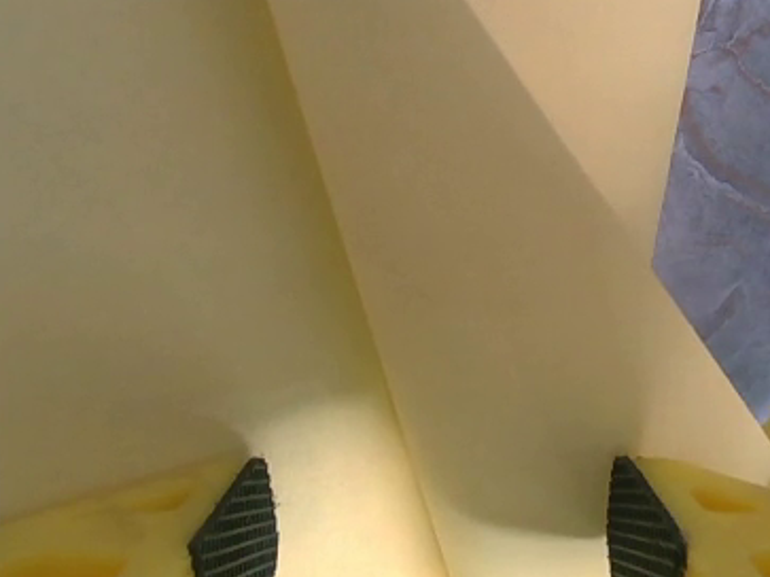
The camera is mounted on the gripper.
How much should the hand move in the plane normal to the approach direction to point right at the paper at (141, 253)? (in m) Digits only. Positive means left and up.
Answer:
(0.028, 0.033)
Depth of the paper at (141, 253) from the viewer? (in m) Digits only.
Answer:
0.078
